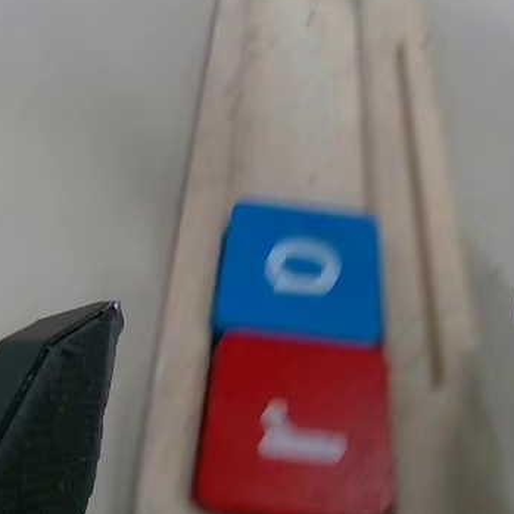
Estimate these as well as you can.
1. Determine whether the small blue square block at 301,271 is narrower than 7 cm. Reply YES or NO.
YES
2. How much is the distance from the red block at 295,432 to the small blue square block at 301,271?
32 mm
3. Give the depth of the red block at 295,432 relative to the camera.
98 mm
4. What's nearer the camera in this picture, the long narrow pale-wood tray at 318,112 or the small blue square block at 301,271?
the small blue square block
